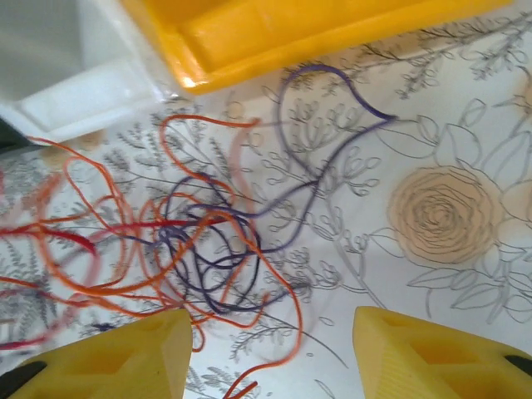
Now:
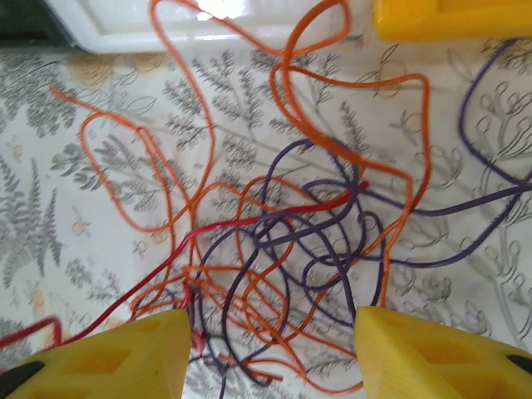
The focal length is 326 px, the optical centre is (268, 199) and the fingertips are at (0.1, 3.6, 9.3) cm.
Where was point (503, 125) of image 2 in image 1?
[306, 127]
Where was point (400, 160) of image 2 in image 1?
[253, 168]
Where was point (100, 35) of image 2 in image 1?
[43, 133]
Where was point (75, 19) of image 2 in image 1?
[25, 127]
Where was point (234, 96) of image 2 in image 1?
[147, 152]
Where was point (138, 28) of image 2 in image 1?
[68, 122]
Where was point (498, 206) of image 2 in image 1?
[319, 183]
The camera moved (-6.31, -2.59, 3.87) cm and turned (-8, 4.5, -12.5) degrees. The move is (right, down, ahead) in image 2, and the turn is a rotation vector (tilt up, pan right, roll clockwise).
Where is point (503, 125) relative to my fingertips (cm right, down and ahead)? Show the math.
Match in image 1: (306, 127)
Lens distortion: small
With the camera's turn undone = (306, 127) rotated by (8, -4.5, 12.5) degrees = (302, 86)
Disparity in x = 302 - 503 = -201 px
Pixels from centre = 302 - 268 = 34 px
Depth = (focal length × move right - pixels from centre × move ahead) / disparity = (326 × (-6.31) - 34 × 3.87) / (-201) = (-2057.06 - 131.58) / (-201) = -2188.64 / (-201) = 10.9 cm
Right of the camera = (x - centre x) × depth / focal length = (503 - 268) × 10.9 / 326 = 7.9 cm
Down from the camera = (y - centre y) × depth / focal length = (125 - 199) × 10.9 / 326 = -2.5 cm
From the fingertips = (right, down, depth) - fingertips = (7.9, -2.5, 10.9) - (0.1, 3.6, 9.3) = (7.8, -6.1, 1.6) cm
Between the fingers? no
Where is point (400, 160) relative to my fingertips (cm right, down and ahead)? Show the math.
Match in image 1: (253, 168)
Lens distortion: small
With the camera's turn undone = (253, 168) rotated by (8, -4.5, 12.5) degrees = (239, 116)
Disparity in x = 239 - 400 = -161 px
Pixels from centre = 239 - 268 = -29 px
Depth = (focal length × move right - pixels from centre × move ahead) / disparity = (326 × (-6.31) - (-29) × 3.87) / (-161) = (-2057.06 - (-112.23)) / (-161) = -1944.83 / (-161) = 12.1 cm
Right of the camera = (x - centre x) × depth / focal length = (400 - 268) × 12.1 / 326 = 4.9 cm
Down from the camera = (y - centre y) × depth / focal length = (160 - 199) × 12.1 / 326 = -1.4 cm
From the fingertips = (right, down, depth) - fingertips = (4.9, -1.4, 12.1) - (0.1, 3.6, 9.3) = (4.8, -5.0, 2.8) cm
Between the fingers? no
